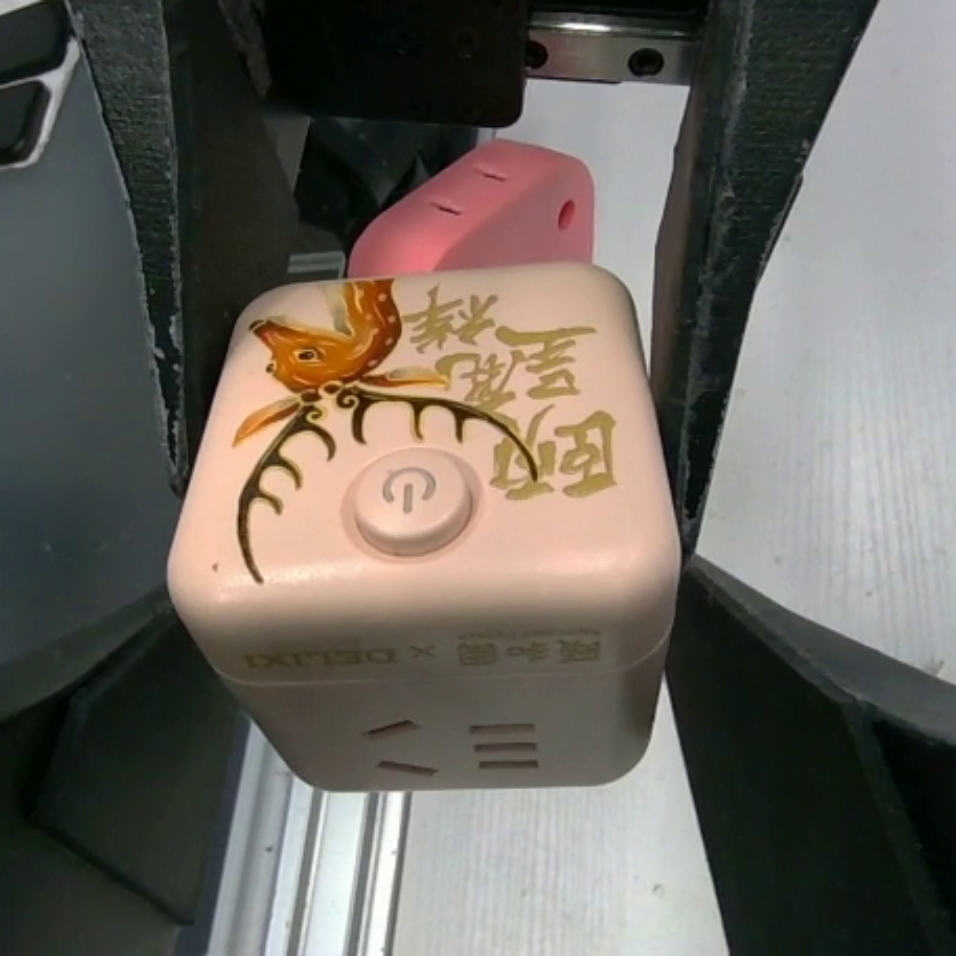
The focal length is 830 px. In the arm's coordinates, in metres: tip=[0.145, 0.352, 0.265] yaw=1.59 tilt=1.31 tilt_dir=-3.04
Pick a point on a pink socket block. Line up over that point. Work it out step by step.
Pink socket block: at (513, 203)
Going straight down, the gripper lands at: (454, 565)
Error right in the picture ≈ 0.019 m
Error up in the picture ≈ 0.054 m
Picture right, in the arm's axes = (cos(yaw), sin(yaw)) = (cos(1.59), sin(1.59)) = (-0.019, 1.000)
Picture up, in the arm's axes = (-sin(yaw), cos(yaw)) = (-1.000, -0.019)
Move = error right × picture right + error up × picture up = 0.019 × (-0.019, 1.000) + 0.054 × (-1.000, -0.019) = (-0.054, 0.018) m
Target = tip + move = (0.145, 0.352) + (-0.054, 0.018) = (0.091, 0.370) m
Distance to move = √((-0.054)² + 0.018²) = 0.057 m
Already lined up (within 0.02 m)? 0.057 ≥ 0.02, so no
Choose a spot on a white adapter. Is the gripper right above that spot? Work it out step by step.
White adapter: at (425, 567)
Going straight down, the gripper lands at: (454, 565)
Error right in the picture ≈ 0.016 m (measured parallel to the ground, though from here the point appears left of the landing spot)
Error up in the picture ≈ -0.019 m
Picture right, in the arm's axes = (cos(yaw), sin(yaw)) = (cos(1.59), sin(1.59)) = (-0.019, 1.000)
Picture up, in the arm's axes = (-sin(yaw), cos(yaw)) = (-1.000, -0.019)
Move = error right × picture right + error up × picture up = 0.016 × (-0.019, 1.000) + (-0.019) × (-1.000, -0.019) = (0.019, 0.016) m
Target = tip + move = (0.145, 0.352) + (0.019, 0.016) = (0.164, 0.368) m
Distance to move = √(0.019² + 0.016²) = 0.025 m
Lined up (within 0.02 m)? 0.025 ≥ 0.02, so no
